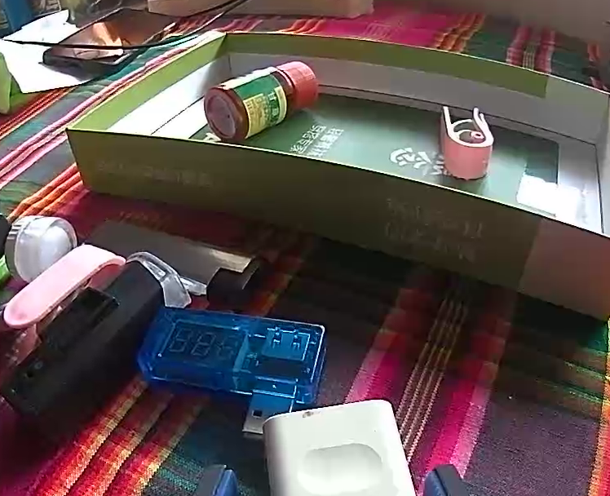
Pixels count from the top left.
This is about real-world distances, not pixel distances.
Pixel (x=355, y=331) lies at a distance from pixel (x=269, y=345) of about 32 mm.
From pixel (x=514, y=217) to pixel (x=439, y=402) it is 64 mm.
The direct distance between pixel (x=502, y=105) and pixel (x=443, y=129) works out to 58 mm.
Of pixel (x=439, y=402) and pixel (x=144, y=104), the one in front from the camera's view is pixel (x=439, y=402).
Comparing pixel (x=355, y=331) with pixel (x=443, y=129), the nearer to the camera is pixel (x=355, y=331).
The distance from the camera to pixel (x=514, y=217) is 151 mm.
